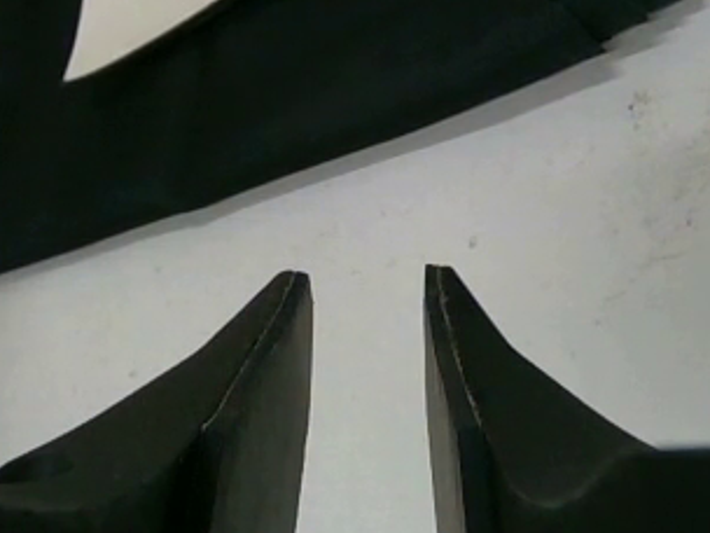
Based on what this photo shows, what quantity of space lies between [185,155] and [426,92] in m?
0.14

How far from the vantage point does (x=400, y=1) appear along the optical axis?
1.135 ft

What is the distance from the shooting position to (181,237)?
0.43 meters

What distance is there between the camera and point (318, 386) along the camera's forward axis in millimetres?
350

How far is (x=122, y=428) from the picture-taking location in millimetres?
88

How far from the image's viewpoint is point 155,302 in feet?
1.42

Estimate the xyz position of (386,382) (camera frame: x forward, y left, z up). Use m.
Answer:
(0.327, -0.011, -0.039)

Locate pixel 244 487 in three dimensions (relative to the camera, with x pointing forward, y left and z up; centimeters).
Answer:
(9.7, 1.1, -2.2)

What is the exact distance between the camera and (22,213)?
1.678ft

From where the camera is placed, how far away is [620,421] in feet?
0.86

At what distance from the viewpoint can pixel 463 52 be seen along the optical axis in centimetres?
31.6

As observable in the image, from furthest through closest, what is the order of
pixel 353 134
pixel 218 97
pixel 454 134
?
pixel 218 97 → pixel 353 134 → pixel 454 134

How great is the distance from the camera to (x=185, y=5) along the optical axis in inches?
16.96

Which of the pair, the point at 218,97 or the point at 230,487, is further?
the point at 218,97

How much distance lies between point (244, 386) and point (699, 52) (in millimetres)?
215

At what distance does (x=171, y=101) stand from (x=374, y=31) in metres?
0.13

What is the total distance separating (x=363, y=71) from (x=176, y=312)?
0.471 feet

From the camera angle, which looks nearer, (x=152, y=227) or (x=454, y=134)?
(x=454, y=134)

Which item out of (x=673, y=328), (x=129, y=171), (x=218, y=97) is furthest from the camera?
(x=129, y=171)

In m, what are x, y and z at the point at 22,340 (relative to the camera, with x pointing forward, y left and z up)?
(0.513, 0.179, -0.039)

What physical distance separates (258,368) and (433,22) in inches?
9.88

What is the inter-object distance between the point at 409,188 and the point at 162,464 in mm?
266
